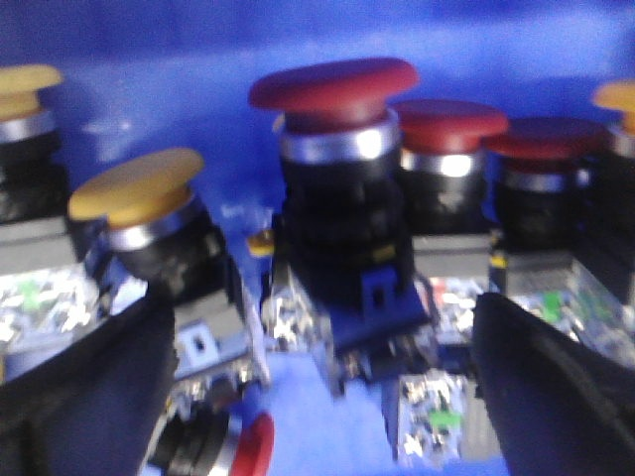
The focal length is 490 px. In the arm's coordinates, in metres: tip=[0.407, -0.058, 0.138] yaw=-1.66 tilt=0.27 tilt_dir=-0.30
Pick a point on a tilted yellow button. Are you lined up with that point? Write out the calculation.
Tilted yellow button: at (135, 184)
Going straight down, the gripper lands at: (311, 333)
Offset right in the image ≈ -0.047 m
Offset up in the image ≈ 0.039 m
Image right, in the arm's axes = (cos(yaw), sin(yaw)) = (cos(-1.66), sin(-1.66)) = (-0.089, -0.996)
Image up, in the arm's axes = (-sin(yaw), cos(yaw)) = (0.996, -0.089)
Move = offset right * image right + offset up * image up = -0.047 * (-0.089, -0.996) + 0.039 * (0.996, -0.089) = (0.043, 0.043) m
New position = tip + move = (0.407, -0.058) + (0.043, 0.043) = (0.450, -0.015) m
Distance to move = sqrt(0.043^2 + 0.043^2) = 0.061 m
Lined up (within 0.02 m)? 0.061 >= 0.02, so no
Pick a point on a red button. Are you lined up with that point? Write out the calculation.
Red button: at (336, 88)
Going straight down, the gripper lands at: (311, 333)
Offset right in the image ≈ 0.001 m
Offset up in the image ≈ 0.062 m
Image right, in the arm's axes = (cos(yaw), sin(yaw)) = (cos(-1.66), sin(-1.66)) = (-0.089, -0.996)
Image up, in the arm's axes = (-sin(yaw), cos(yaw)) = (0.996, -0.089)
Move = offset right * image right + offset up * image up = 0.001 * (-0.089, -0.996) + 0.062 * (0.996, -0.089) = (0.062, -0.007) m
New position = tip + move = (0.407, -0.058) + (0.062, -0.007) = (0.469, -0.065) m
Distance to move = sqrt(0.062^2 + (-0.007)^2) = 0.062 m
Lined up (within 0.02 m)? 0.062 >= 0.02, so no
